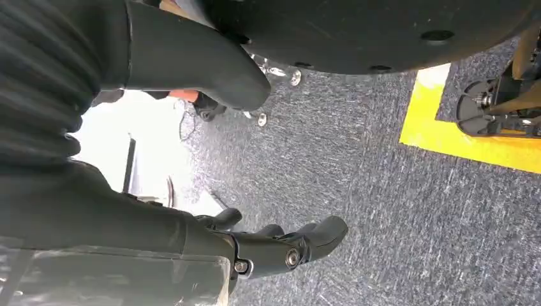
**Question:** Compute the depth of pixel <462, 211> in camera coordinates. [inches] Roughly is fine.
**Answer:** approx. 18 inches

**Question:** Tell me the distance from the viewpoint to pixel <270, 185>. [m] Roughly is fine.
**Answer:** approx. 0.92 meters

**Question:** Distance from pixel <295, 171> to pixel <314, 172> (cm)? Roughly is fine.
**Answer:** approx. 8 centimeters

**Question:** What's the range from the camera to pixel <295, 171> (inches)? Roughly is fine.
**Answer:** approx. 32 inches

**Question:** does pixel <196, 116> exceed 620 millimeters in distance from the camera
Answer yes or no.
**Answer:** yes

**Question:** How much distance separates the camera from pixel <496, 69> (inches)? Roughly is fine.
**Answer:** approx. 17 inches

